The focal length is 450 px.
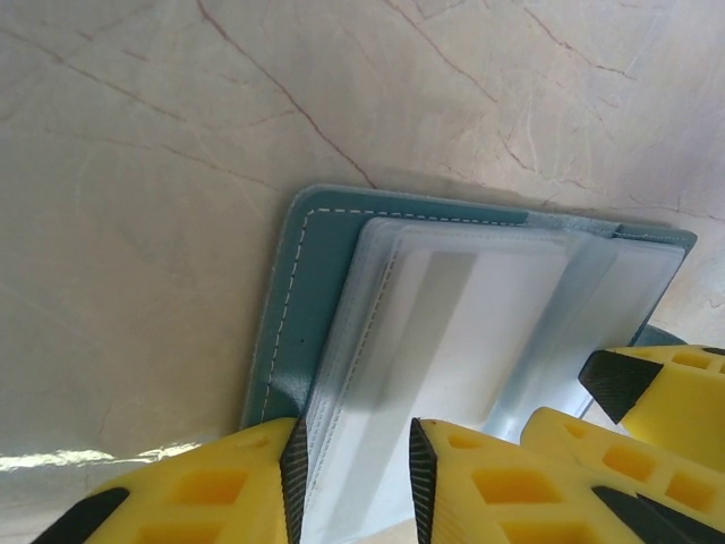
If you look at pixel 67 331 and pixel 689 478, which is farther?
pixel 689 478

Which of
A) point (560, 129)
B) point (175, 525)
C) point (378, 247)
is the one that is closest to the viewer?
point (175, 525)

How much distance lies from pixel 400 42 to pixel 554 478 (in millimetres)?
70

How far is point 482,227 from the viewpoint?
9.2 centimetres

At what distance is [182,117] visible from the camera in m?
0.058

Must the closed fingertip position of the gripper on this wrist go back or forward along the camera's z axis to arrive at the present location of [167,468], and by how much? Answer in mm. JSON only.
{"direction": "back", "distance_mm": 26}

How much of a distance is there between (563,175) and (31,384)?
0.115 metres

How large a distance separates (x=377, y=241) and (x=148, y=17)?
4.5 centimetres

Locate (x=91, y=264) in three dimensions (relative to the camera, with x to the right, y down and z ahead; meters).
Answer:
(-0.037, -0.001, 0.061)

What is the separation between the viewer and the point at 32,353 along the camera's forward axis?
0.208 ft

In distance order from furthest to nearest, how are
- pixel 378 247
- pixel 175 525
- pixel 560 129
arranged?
pixel 560 129
pixel 378 247
pixel 175 525

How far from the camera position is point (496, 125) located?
0.088m

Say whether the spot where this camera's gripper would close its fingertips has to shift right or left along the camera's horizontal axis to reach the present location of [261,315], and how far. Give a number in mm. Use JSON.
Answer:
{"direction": "left", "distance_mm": 18}

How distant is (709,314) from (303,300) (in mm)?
256

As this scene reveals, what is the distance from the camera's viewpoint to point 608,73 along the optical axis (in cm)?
9.8

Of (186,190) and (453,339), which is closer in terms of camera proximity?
(186,190)

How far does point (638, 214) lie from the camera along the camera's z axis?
0.138 m

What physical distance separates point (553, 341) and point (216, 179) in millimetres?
110

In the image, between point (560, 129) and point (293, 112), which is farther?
point (560, 129)

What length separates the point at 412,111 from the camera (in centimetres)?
7.6

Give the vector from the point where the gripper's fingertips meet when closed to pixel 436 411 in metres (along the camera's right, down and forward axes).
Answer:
(0.020, 0.000, 0.021)

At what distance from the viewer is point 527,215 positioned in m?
0.105

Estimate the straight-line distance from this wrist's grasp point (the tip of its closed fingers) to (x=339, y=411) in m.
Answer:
0.008

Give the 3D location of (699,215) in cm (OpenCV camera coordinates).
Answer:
(12.8, -2.1, 16.3)

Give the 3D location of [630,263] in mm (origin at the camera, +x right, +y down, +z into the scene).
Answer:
(83, -3, 134)

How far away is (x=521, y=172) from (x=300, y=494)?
82mm

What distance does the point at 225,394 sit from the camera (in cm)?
8.6
